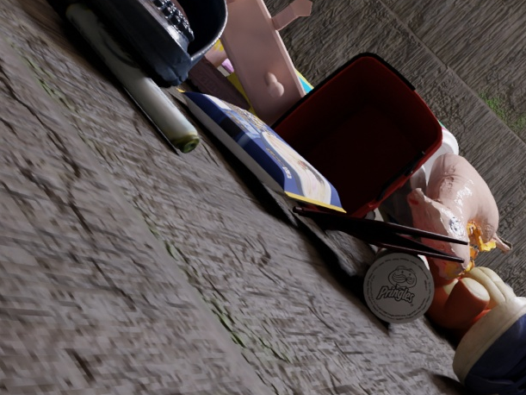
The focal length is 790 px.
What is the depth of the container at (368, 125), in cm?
71.9
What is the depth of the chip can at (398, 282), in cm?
67.9
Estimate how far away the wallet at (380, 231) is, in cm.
61.2
